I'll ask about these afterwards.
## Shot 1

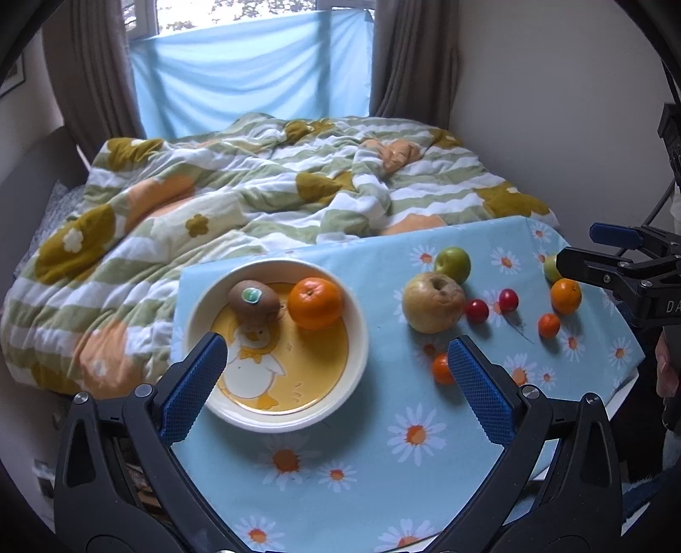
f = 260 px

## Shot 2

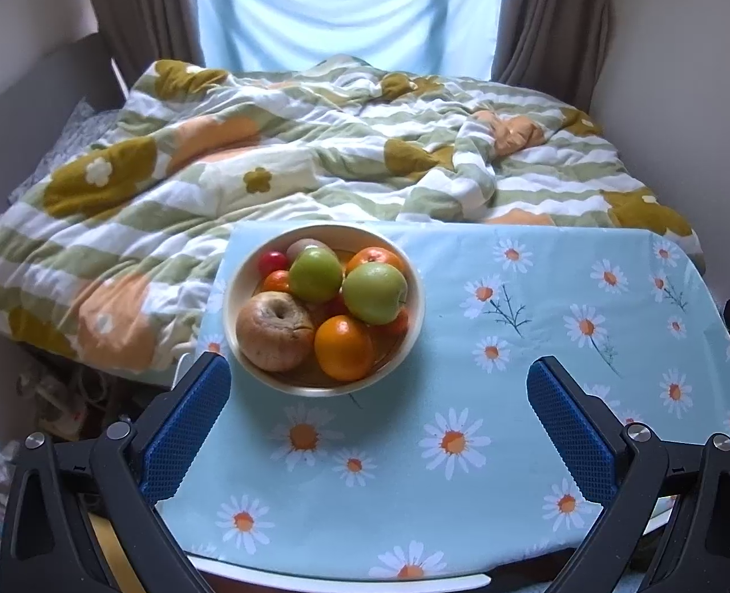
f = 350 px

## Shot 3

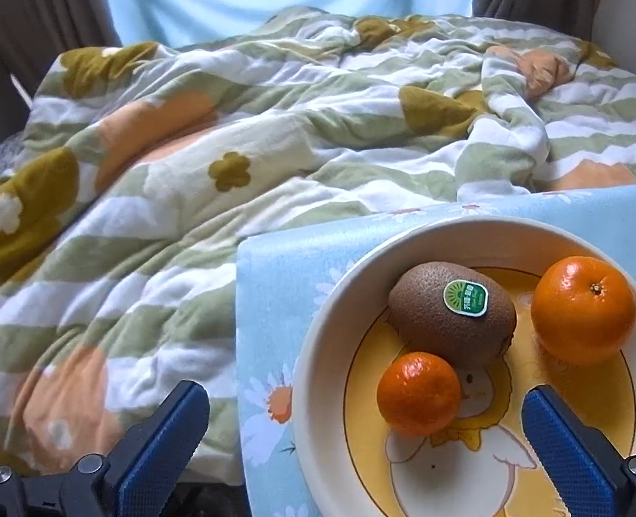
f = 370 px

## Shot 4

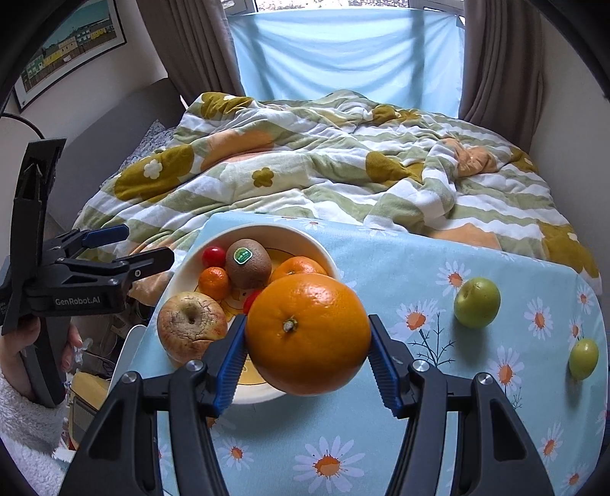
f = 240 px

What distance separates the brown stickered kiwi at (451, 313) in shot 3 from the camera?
Maybe 6.2 in.
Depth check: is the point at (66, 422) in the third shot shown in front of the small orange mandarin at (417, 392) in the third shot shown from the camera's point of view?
No
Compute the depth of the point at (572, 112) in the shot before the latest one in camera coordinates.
Somewhere near 24.4 in.
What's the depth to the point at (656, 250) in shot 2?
Around 16.3 in.
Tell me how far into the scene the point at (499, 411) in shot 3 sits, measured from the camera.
I'd say 6.2 in.
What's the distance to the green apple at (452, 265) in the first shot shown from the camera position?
Roughly 12.2 in.
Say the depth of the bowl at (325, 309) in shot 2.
Around 12.8 in.
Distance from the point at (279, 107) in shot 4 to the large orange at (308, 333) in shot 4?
Close to 43.9 in.
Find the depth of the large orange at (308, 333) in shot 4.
The large orange at (308, 333) in shot 4 sits about 3.3 in away.
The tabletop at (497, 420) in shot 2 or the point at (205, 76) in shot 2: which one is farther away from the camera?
I think the point at (205, 76) in shot 2.
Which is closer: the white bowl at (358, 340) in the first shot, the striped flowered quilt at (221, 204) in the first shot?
The white bowl is nearer.
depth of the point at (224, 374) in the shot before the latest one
Maybe 14.9 in.
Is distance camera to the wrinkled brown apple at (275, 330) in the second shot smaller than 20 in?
Yes
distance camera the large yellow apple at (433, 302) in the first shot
Roughly 10.0 in from the viewpoint.
